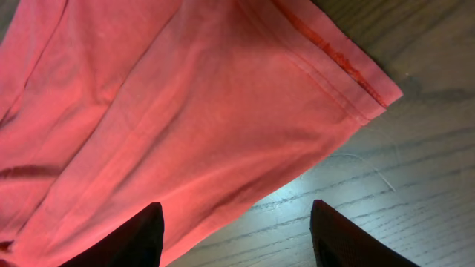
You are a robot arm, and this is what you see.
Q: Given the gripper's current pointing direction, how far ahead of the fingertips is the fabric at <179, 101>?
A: Estimated 132 mm.
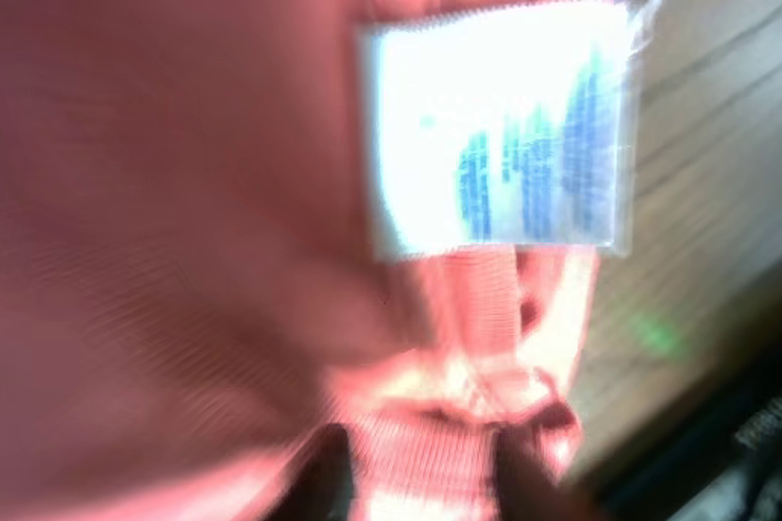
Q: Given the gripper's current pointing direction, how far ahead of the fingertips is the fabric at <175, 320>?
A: Estimated 20 mm.
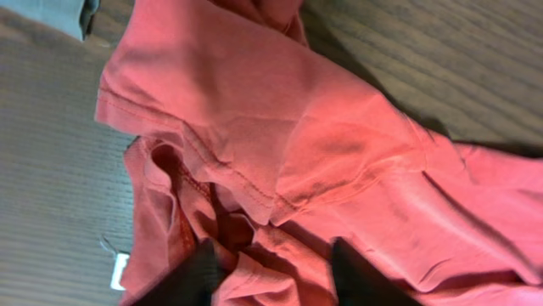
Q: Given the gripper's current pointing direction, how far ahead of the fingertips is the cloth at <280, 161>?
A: Estimated 73 mm.
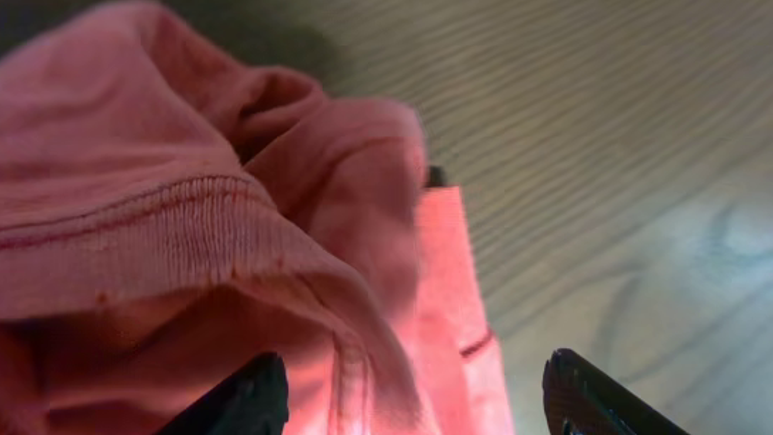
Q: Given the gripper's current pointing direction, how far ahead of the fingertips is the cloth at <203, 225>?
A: Estimated 12 mm.
